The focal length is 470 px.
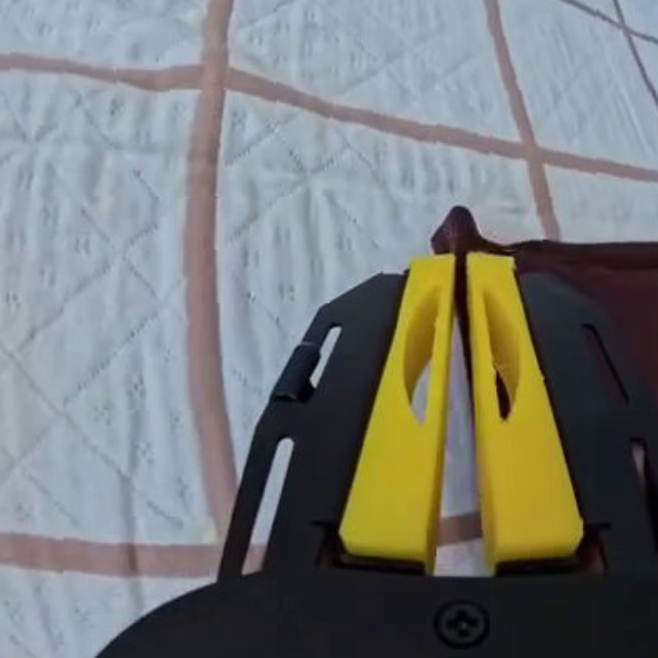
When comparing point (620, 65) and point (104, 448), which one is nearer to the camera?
point (104, 448)

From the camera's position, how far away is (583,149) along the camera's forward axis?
11.48 inches

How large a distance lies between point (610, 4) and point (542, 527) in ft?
1.920

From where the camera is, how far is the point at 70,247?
0.186 meters

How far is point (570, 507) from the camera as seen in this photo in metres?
0.063

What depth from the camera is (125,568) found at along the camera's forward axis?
16.7 centimetres

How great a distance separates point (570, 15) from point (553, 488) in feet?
1.530

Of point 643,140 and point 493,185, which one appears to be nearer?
point 493,185

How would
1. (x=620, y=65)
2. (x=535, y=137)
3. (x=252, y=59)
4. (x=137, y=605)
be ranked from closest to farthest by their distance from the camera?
(x=137, y=605) < (x=252, y=59) < (x=535, y=137) < (x=620, y=65)

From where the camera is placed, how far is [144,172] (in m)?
0.201

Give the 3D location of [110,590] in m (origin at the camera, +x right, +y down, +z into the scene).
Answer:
(-0.090, 0.102, 0.164)

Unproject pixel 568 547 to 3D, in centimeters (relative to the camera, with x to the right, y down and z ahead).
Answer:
(3.3, 3.3, 5.9)

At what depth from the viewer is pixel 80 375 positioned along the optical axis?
17.9 cm

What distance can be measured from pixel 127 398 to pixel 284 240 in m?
0.096

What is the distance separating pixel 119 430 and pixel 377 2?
29.2 cm

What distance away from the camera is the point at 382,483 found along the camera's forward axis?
72mm

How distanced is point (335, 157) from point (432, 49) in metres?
0.122

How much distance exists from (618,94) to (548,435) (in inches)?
16.08

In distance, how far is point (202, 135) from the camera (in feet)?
0.696

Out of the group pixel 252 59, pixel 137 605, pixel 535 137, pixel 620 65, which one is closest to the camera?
pixel 137 605

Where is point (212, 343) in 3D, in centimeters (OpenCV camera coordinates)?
(-4.9, 0.7, 19.5)

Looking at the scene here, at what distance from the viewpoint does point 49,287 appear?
18.1cm
